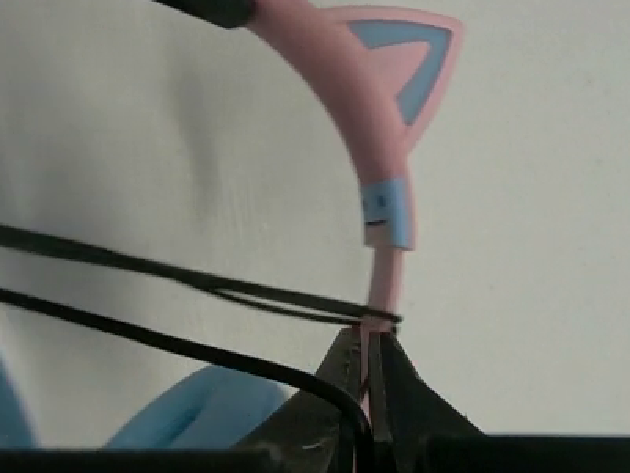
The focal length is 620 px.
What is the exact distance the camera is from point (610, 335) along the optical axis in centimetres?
47.1

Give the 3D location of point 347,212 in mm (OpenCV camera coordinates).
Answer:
(21, -14, 381)

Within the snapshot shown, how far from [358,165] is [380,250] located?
28 mm

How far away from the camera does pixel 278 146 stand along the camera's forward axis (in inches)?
14.22

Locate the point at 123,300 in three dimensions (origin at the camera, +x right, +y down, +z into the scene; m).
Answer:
(-0.102, 0.035, 0.341)

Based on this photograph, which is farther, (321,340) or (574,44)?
(574,44)

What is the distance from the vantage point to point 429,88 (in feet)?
0.669

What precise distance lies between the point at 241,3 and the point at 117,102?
0.172 metres

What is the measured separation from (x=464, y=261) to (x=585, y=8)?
0.204 metres

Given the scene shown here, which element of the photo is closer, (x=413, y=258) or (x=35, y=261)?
(x=35, y=261)

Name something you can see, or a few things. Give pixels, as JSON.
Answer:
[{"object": "cable", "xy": [93, 258]}]

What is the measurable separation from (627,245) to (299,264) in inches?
10.71

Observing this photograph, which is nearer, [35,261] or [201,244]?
[35,261]

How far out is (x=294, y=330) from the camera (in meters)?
0.377

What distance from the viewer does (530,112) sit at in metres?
0.421

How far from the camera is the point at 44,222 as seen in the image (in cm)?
32.4

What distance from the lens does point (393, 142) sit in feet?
0.624

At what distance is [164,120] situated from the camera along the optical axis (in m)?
0.338
